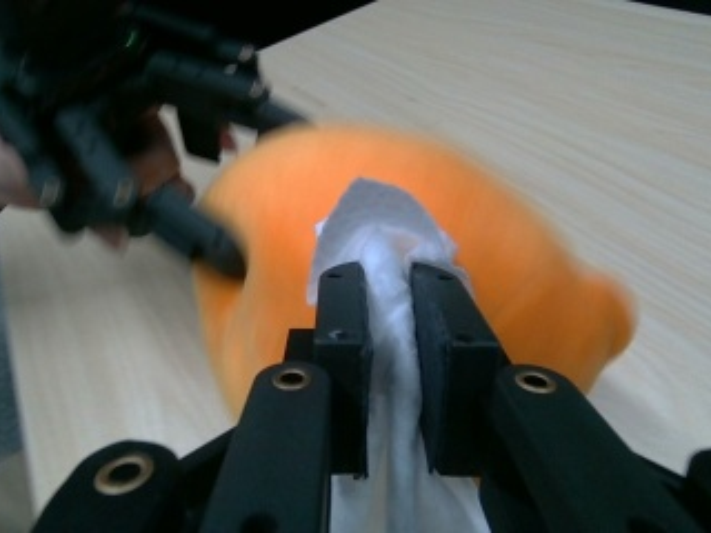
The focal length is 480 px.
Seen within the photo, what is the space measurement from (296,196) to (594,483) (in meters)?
0.10

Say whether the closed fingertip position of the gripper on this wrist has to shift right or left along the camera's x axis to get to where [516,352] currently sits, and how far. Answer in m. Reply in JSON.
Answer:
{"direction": "right", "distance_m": 0.036}

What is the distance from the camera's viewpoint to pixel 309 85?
45.9 cm

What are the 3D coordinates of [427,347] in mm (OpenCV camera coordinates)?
(12, 13, 81)

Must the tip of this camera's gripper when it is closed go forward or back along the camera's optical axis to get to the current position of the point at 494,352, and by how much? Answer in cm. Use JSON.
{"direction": "back", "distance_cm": 4.2}

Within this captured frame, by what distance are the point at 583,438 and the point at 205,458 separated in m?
0.05

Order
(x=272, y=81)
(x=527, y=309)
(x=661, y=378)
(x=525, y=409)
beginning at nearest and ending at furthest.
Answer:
1. (x=525, y=409)
2. (x=527, y=309)
3. (x=661, y=378)
4. (x=272, y=81)

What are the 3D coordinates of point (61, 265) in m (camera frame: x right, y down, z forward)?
(-0.205, -0.001, 0.328)

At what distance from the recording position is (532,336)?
12.1 centimetres

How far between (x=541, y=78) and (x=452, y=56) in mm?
91

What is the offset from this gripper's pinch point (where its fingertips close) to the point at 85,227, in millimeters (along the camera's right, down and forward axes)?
(-98, -20, 50)

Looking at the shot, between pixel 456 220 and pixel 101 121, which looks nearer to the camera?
pixel 456 220

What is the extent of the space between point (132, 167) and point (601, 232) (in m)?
0.25

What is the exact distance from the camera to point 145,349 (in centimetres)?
26.5

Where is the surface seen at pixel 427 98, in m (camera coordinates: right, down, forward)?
(0.060, -0.140, 0.406)

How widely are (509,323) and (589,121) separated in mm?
290

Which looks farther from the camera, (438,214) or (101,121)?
(101,121)

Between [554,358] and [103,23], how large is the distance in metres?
0.20

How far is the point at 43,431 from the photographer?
9.36 inches

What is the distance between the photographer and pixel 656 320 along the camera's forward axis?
23.1cm

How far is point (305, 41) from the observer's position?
21.09 inches

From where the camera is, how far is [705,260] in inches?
9.88

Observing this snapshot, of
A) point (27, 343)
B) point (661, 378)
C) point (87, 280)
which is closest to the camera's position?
point (661, 378)

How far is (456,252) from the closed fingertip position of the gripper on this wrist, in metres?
0.02

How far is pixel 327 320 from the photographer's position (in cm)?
7.7

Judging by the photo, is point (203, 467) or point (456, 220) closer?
point (203, 467)

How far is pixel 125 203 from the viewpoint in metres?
0.15
